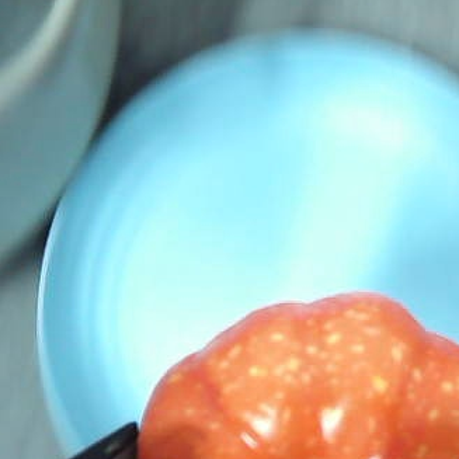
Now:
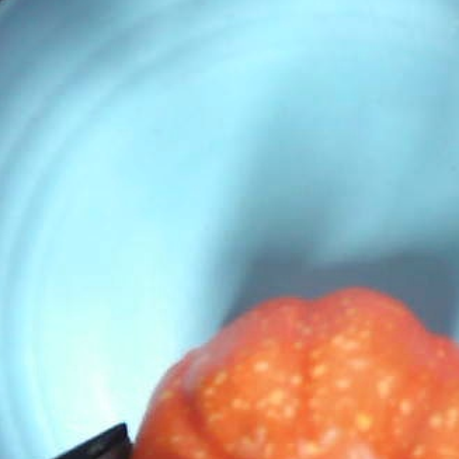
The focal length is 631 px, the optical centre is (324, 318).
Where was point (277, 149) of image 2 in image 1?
[276, 176]
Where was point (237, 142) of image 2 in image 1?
[253, 172]
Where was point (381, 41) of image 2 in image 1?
[334, 115]
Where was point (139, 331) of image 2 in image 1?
[191, 285]
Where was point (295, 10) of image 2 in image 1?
[286, 99]
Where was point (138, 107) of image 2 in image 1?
[197, 152]
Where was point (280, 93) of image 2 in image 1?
[278, 144]
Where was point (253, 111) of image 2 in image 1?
[262, 155]
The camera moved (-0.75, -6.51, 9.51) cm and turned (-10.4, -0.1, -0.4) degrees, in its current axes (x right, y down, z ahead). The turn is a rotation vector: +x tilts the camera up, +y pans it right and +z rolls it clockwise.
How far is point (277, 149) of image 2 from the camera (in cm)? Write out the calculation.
Same point in image 1: (276, 176)
Lens distortion: small
Corrected for the turn = (276, 176) rotated by (10.4, 0.1, 0.4) degrees = (276, 49)
Shift in y = 49 - 149 = -100 px
Pixels from centre = 49 - 318 = -269 px
Depth = (focal length * move down - pixels from centre * move ahead) / shift = (631 * (-6.51) - (-269) * 9.51) / (-100) = (-4107.81 - (-2558.19)) / (-100) = -1549.62 / (-100) = 15.5 cm
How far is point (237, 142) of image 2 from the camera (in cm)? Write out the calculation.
Same point in image 1: (253, 172)
Lens distortion: small
Corrected for the turn = (253, 172) rotated by (10.4, 0.1, 0.4) degrees = (251, 44)
Shift in y = 44 - 142 = -98 px
Pixels from centre = 44 - 318 = -274 px
Depth = (focal length * move down - pixels from centre * move ahead) / shift = (631 * (-6.51) - (-274) * 9.51) / (-98) = (-4107.81 - (-2605.74)) / (-98) = -1502.07 / (-98) = 15.3 cm
